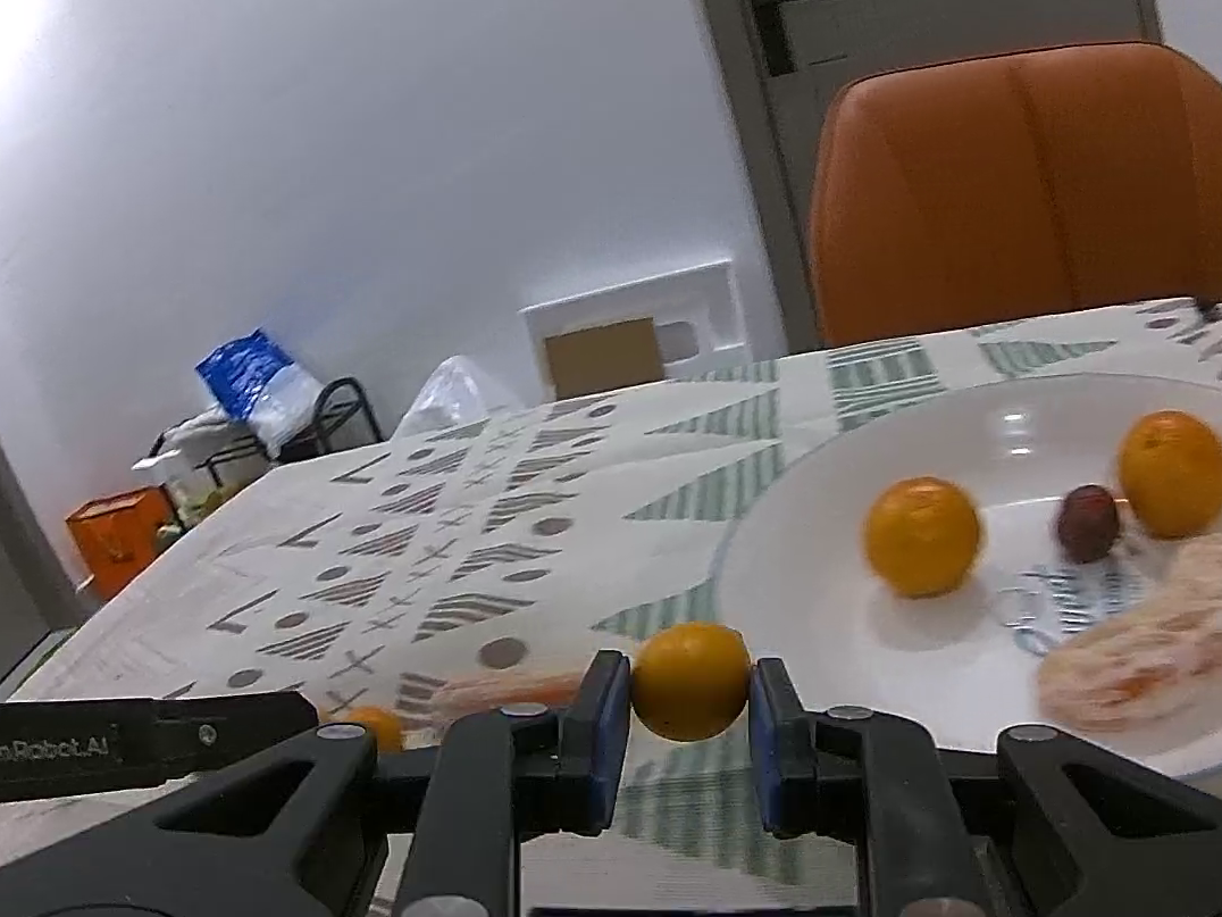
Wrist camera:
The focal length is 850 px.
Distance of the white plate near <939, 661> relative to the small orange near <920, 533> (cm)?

Roughly 4 cm.

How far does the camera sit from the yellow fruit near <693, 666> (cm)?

The camera is 13 cm from the yellow fruit near <693, 666>.

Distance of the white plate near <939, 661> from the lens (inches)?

I'd estimate 10 in.

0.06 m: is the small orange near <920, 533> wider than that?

No

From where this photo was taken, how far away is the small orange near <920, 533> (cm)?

About 26 cm from the camera.

